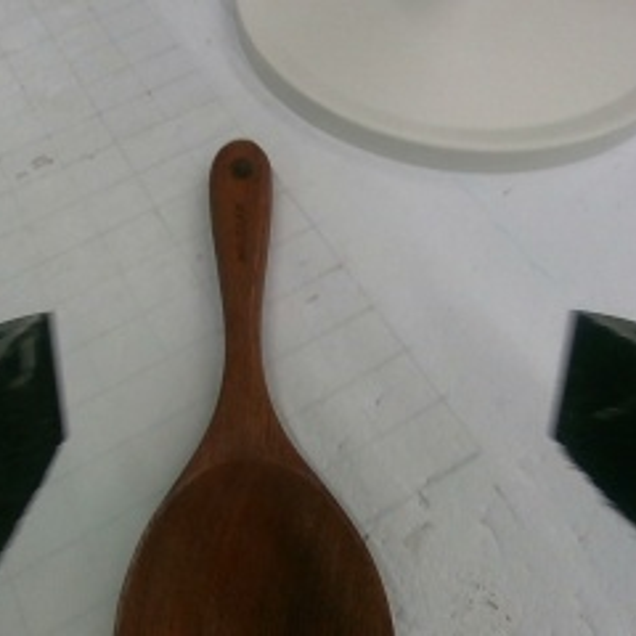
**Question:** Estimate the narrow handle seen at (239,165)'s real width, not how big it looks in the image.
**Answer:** roughly 1.6 centimetres

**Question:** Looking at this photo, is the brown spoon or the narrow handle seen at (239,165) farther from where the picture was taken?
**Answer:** The narrow handle, I'd say.

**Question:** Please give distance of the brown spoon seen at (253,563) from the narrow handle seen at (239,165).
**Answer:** About 13.8 centimetres.

